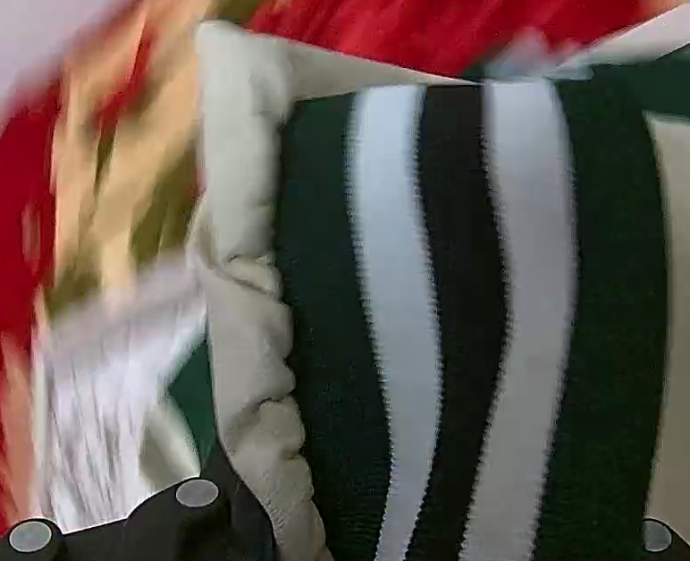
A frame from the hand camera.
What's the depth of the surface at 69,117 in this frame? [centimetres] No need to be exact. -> The surface at 69,117 sits about 75cm away.
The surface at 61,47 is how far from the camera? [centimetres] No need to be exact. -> Close to 86cm.
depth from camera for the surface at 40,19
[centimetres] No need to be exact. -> Close to 80cm.
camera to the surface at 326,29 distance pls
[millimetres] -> Its depth is about 495mm.
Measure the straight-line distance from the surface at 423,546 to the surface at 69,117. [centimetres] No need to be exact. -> About 86cm, straight-line.
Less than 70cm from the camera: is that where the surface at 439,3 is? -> Yes.
